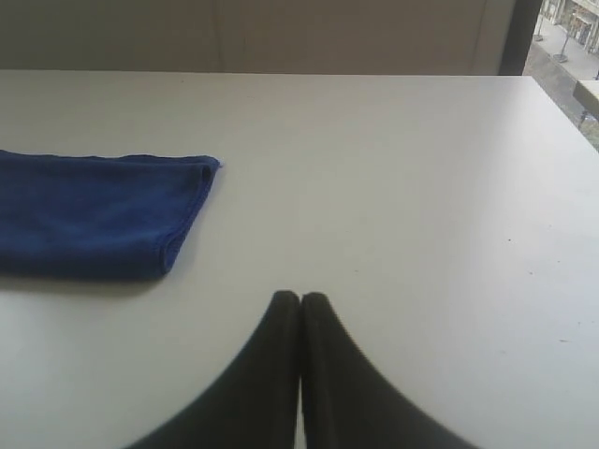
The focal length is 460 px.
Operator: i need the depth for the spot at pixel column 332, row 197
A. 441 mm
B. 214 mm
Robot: A.
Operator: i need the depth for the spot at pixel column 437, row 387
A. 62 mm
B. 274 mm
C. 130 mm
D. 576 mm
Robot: B.
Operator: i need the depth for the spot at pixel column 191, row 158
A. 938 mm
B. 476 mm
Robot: B.
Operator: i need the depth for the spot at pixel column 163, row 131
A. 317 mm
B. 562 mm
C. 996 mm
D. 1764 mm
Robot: B.
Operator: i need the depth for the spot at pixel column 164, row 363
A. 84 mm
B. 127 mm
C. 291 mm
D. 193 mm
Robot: C.
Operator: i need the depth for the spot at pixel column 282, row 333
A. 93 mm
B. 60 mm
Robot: A.
